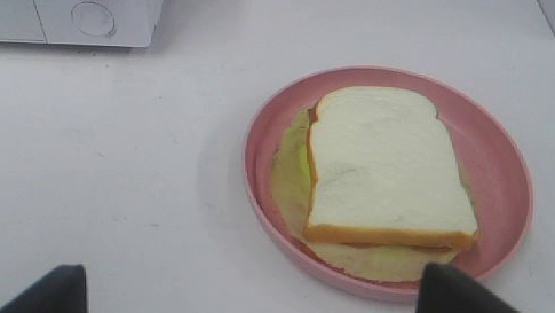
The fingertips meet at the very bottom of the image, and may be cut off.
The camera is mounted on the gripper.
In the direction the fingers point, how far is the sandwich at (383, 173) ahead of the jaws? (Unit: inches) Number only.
10.2
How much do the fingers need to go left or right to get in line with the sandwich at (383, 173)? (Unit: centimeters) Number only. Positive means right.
+9.4
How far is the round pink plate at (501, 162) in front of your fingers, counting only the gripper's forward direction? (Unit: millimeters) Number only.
309
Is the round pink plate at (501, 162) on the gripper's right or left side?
right
